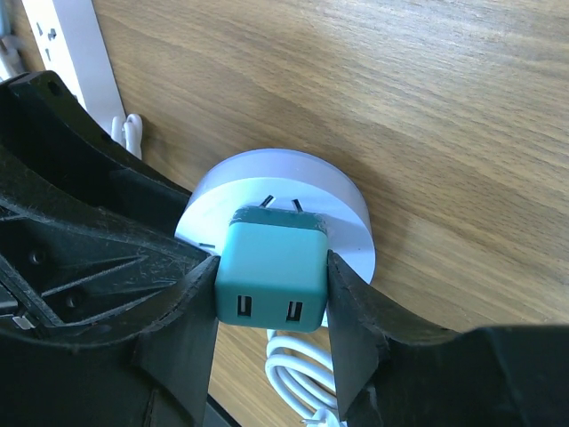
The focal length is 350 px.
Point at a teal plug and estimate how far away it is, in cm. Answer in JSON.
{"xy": [271, 282], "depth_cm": 12.0}
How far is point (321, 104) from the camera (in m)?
0.185
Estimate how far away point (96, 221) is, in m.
0.148
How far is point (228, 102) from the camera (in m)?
0.224
